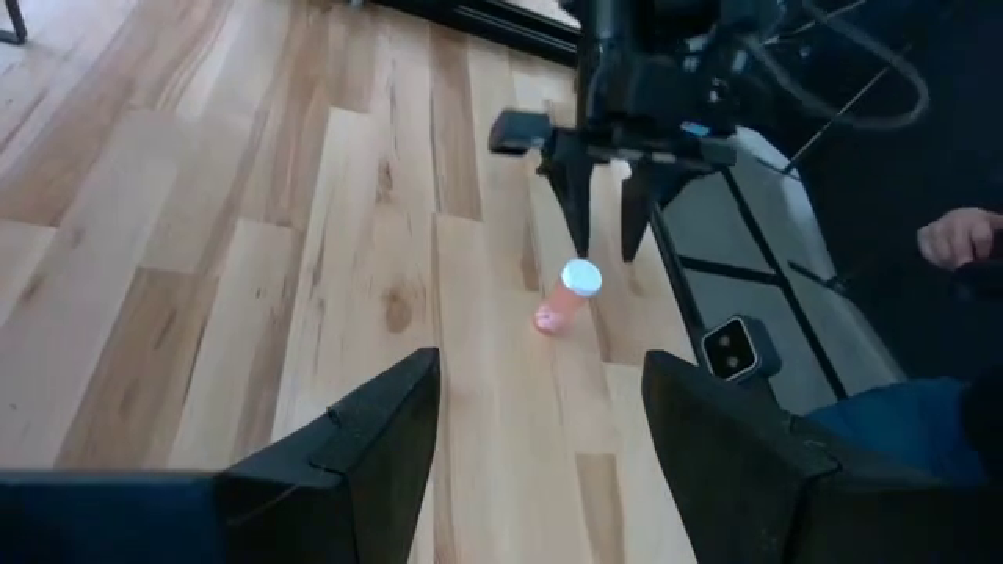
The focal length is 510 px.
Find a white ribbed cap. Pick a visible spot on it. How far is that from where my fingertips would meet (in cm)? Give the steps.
Where the fingertips would meet: pixel (551, 375), depth ≈ 11.0 cm
White ribbed cap: pixel (580, 274), depth ≈ 34.0 cm
Forward = object depth − fingertip depth = 34.0 − 11.0 = 23.0 cm
Right of the fingertips ≈ 4.1 cm
Down from the fingertips ≈ -2.7 cm
Distance = √(forward² + right² + down²) = √(23.0² + 4.1² + (-2.7)²) = 23.5 cm
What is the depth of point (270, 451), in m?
0.063
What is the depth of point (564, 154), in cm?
35.7
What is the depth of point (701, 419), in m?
0.082
